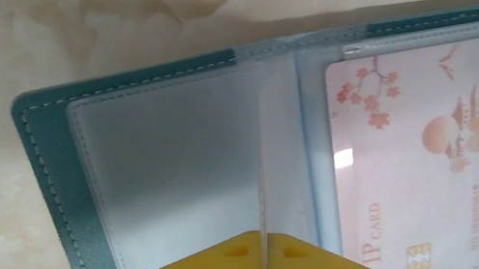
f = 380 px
How far forward until the jaws are level with the teal stitched card holder @ (x=48, y=158) in cm? Answer in a sentence.
Answer:
In the pointing direction, the distance still to close between the jaws and the teal stitched card holder @ (x=48, y=158) is 3.6 centimeters.
Is the teal stitched card holder @ (x=48, y=158) further left than the gripper is? (Y/N)
Answer:
Y
